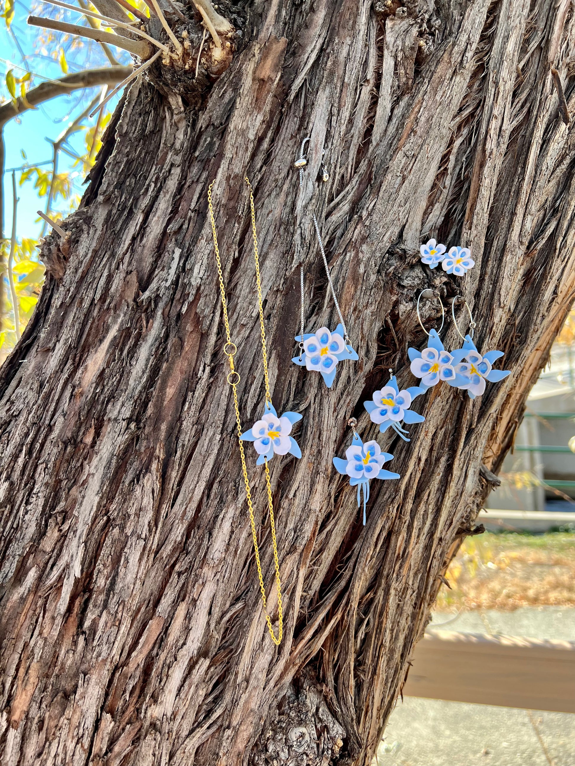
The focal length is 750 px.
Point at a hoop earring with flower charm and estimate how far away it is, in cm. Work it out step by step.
Location: (474, 360)
Edge pixels: (455, 295), (482, 393)
Size in pixels = sqrt((482 - 455)^2 + (393 - 295)^2) = 102 px
Actual size ≈ 4.7 cm
Depth = focal length * actual size / size in pixels = 750 * 4.7 / 102 = 34.6 cm
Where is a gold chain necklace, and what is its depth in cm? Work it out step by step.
Location: (238, 421)
Edge pixels: (212, 184), (277, 643)
Size in pixels = sqrt((277 - 212)^2 + (643 - 184)^2) = 464 px
Actual size ≈ 21.1 cm
Depth = focal length * actual size / size in pixels = 750 * 21.1 / 464 = 34.1 cm
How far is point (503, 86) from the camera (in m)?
0.358
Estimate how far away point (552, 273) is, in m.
0.367
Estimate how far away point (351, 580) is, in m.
0.340
